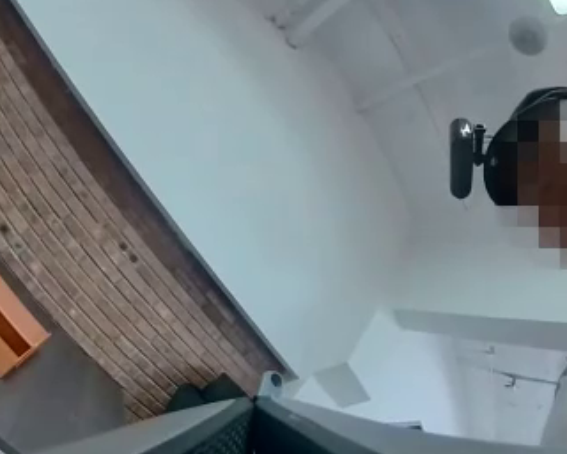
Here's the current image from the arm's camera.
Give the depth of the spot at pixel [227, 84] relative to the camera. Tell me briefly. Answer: Maybe 1.29 m.
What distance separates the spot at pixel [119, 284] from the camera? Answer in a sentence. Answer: I'd estimate 0.97 m.
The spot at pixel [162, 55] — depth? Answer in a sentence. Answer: The depth is 1.10 m.
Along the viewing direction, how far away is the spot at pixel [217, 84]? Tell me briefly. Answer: Roughly 1.25 m from the viewpoint.
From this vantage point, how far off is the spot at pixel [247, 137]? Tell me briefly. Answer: 1.31 m from the camera.
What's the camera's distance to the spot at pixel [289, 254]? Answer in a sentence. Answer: It's about 1.37 m away.
